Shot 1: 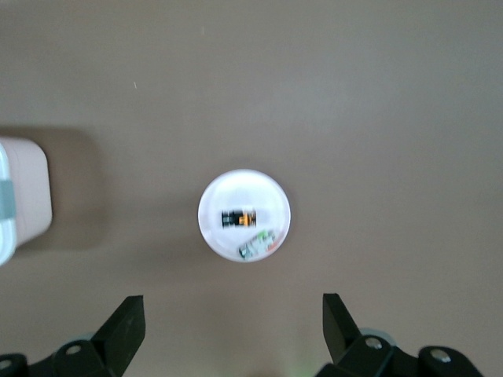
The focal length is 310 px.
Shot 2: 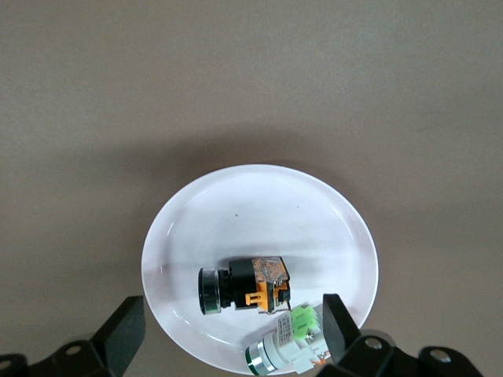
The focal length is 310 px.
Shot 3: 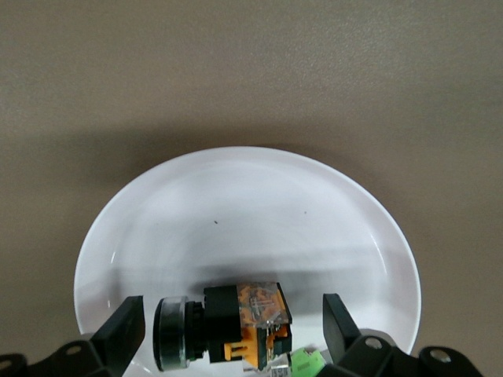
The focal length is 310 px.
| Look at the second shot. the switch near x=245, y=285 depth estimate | 22.2 cm |
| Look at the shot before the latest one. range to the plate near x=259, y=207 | 24.2 cm |
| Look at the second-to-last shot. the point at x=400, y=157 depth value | 22.9 cm |
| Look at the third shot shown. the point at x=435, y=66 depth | 14.5 cm |
